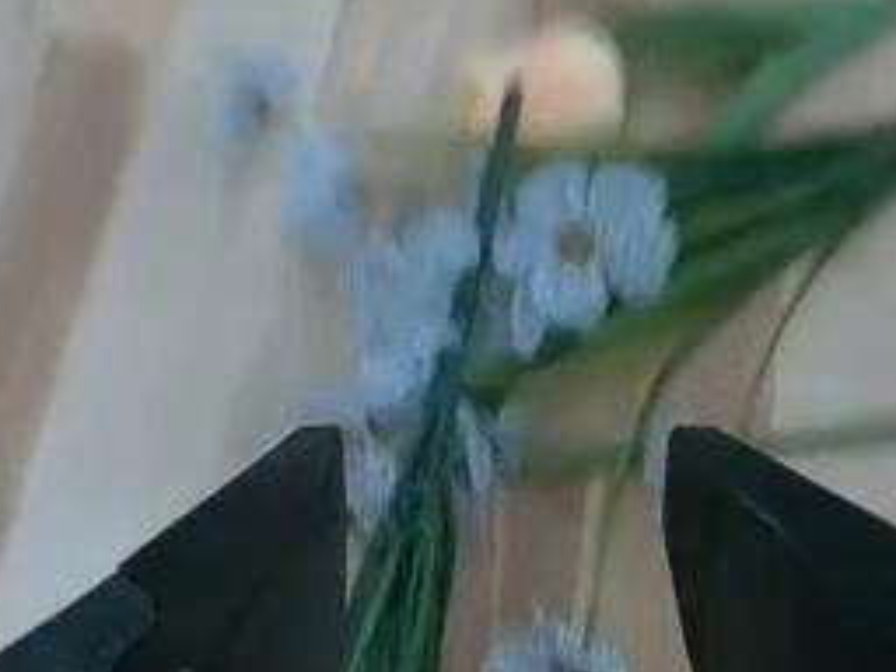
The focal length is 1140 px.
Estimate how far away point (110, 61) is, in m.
0.311
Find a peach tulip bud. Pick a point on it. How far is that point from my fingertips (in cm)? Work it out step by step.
Where the fingertips would meet: pixel (508, 486), depth ≈ 11.0 cm
Peach tulip bud: pixel (568, 68), depth ≈ 28.8 cm
Ahead = object depth − fingertip depth = 28.8 − 11.0 = 17.8 cm
Right of the fingertips ≈ 3.2 cm
Down from the fingertips ≈ -7.5 cm
Total distance = √(ahead² + right² + down²) = √(17.8² + 3.2² + (-7.5)²) = 19.6 cm
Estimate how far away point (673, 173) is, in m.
0.306
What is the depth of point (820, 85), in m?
0.324
